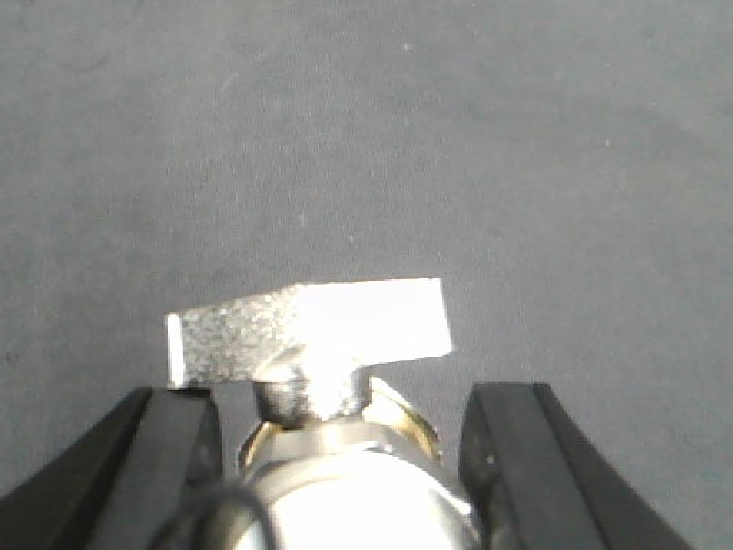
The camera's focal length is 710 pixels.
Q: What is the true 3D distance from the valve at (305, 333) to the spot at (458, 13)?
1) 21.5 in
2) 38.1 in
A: 1
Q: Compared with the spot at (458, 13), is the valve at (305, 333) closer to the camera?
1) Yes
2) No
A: 1
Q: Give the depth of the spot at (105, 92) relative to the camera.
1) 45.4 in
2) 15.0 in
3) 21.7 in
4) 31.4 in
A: 3
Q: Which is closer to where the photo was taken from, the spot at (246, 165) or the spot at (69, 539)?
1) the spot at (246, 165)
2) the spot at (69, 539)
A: 2
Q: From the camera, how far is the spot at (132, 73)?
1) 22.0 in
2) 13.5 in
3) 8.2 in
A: 1
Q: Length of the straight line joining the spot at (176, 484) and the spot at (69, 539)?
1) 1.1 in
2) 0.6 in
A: 2
